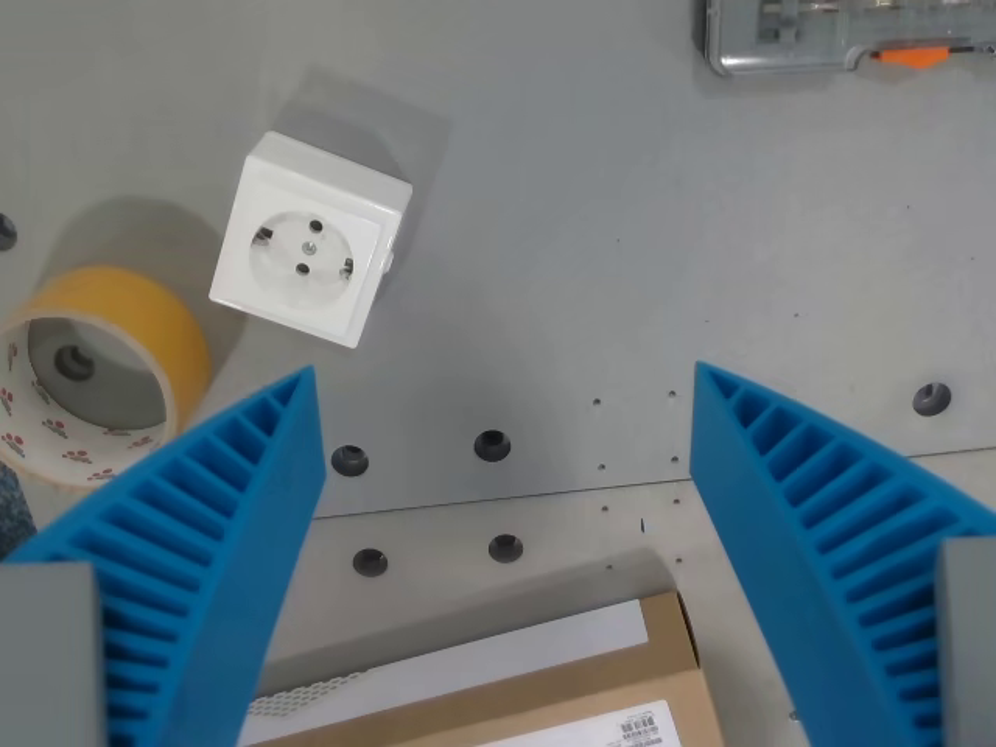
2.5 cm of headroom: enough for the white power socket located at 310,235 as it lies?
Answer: No
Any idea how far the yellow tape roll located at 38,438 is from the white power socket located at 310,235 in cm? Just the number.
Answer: 15.6
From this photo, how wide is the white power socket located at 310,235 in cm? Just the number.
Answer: 6.2
